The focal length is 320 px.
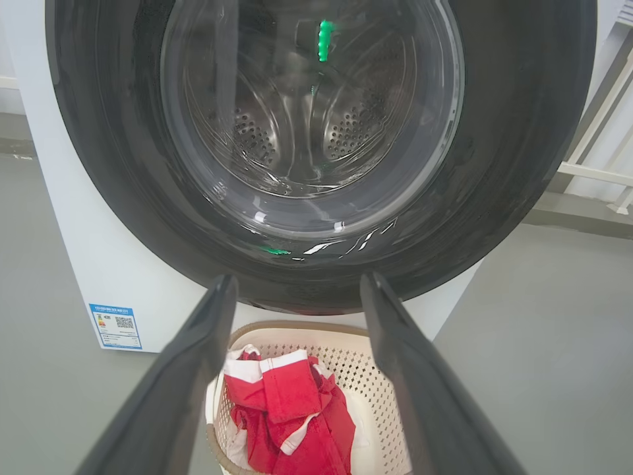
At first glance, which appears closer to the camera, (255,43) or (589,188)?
(255,43)

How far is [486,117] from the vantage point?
37.6cm

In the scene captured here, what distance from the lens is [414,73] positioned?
0.39 meters

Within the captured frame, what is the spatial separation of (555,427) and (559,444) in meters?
0.04

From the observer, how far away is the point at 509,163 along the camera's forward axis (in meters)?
0.38

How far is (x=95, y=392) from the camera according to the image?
476 mm

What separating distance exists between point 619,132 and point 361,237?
60.17 inches

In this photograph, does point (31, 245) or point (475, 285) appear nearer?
point (31, 245)

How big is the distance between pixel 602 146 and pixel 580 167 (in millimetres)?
123

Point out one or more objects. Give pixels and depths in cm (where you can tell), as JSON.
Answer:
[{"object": "steel drum", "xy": [299, 132]}, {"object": "blue label", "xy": [117, 327], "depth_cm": 51.8}]

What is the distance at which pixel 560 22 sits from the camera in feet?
0.98

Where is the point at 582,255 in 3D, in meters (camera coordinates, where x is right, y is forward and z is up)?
(1.133, 1.379, -0.077)

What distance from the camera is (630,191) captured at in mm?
1414

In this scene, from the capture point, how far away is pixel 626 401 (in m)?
0.77

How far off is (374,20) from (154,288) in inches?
18.40

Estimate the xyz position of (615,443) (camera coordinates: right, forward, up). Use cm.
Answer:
(64.6, 65.9, -44.4)

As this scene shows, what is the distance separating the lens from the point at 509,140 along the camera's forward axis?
0.37 m

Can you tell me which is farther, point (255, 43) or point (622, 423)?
point (622, 423)
